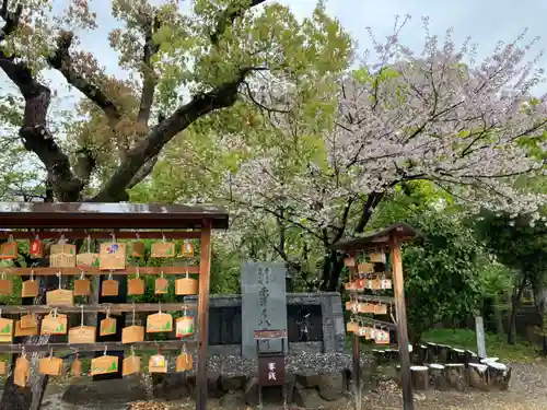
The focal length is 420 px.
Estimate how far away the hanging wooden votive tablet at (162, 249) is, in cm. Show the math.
Edge pixels: (150, 249), (175, 249)
Physical size ≈ 26.9 cm
Size in the image = 175 - 150 = 25 px
Distance = focal length · physical size / size in the image = 420 · 26.9 / 25 = 451.9 cm
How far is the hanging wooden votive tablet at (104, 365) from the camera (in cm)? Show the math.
Edge pixels: (90, 366), (118, 362)
Physical size ≈ 28.7 cm
Size in the image = √((118 - 90)² + (366 - 362)²) = 28 px
Distance = focal length · physical size / size in the image = 420 · 28.7 / 28 = 430.5 cm
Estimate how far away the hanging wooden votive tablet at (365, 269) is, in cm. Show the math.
Edge pixels: (357, 268), (373, 268)
Physical size ≈ 25.9 cm
Size in the image = 373 - 357 = 16 px
Distance = focal length · physical size / size in the image = 420 · 25.9 / 16 = 679.9 cm
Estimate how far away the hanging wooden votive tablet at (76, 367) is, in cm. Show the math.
Edge pixels: (76, 358), (76, 377)
Physical size ≈ 19.6 cm
Size in the image = 377 - 358 = 19 px
Distance = focal length · physical size / size in the image = 420 · 19.6 / 19 = 433.3 cm
